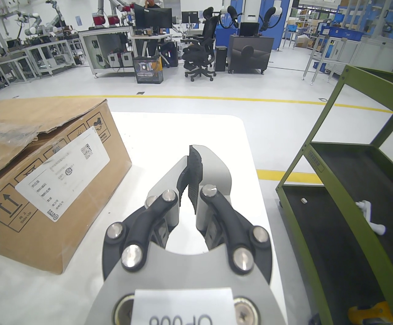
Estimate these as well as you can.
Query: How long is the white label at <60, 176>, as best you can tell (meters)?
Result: About 0.126 meters, I think.
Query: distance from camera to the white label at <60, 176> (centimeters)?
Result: Roughly 19.0 centimeters from the viewpoint.
